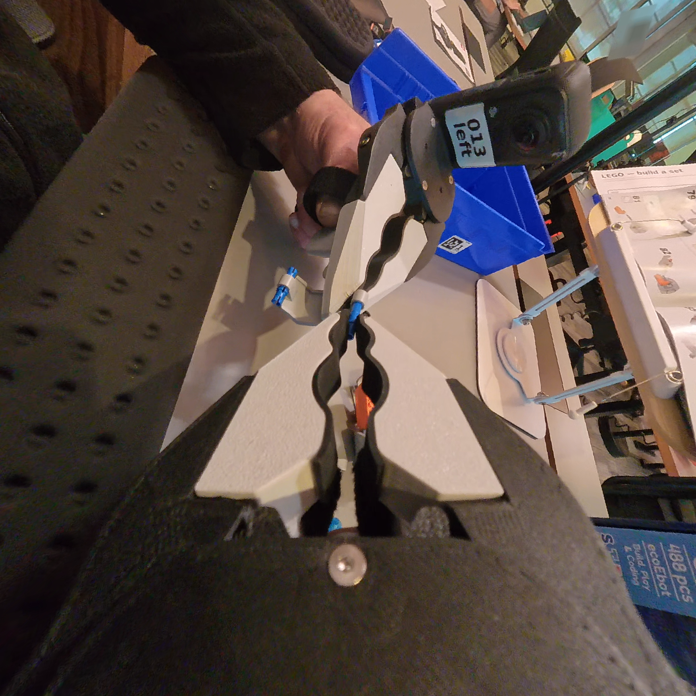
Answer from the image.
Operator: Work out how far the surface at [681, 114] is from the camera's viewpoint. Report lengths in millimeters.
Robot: approx. 1558 mm
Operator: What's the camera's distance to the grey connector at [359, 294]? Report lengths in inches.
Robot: approx. 6.2 in
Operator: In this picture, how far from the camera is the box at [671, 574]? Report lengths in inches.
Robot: approx. 10.7 in
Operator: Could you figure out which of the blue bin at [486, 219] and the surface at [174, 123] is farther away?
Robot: the blue bin at [486, 219]
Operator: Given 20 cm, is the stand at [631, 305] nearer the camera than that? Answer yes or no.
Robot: no
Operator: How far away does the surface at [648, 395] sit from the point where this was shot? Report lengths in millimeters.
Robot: approx. 311 mm
